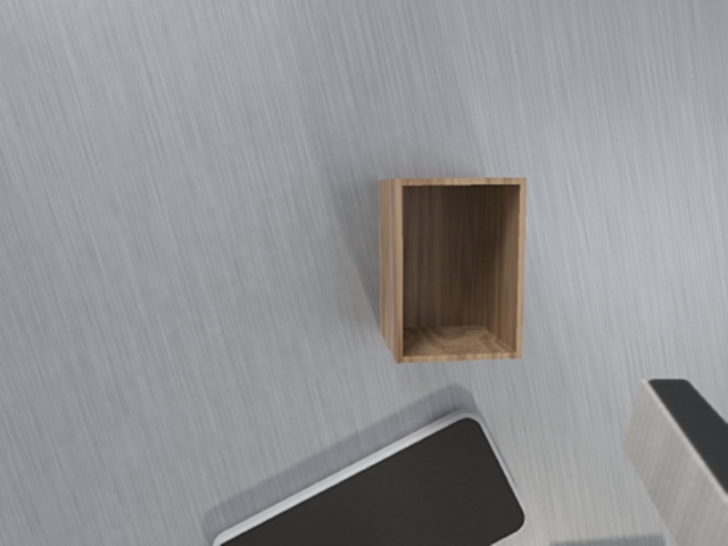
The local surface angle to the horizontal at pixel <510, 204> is 90°.
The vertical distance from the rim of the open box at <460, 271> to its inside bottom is 5.2 cm.
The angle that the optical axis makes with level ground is 80°.
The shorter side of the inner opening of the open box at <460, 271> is 4.8 cm.
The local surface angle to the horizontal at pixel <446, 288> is 0°.
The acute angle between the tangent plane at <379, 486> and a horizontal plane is 0°.
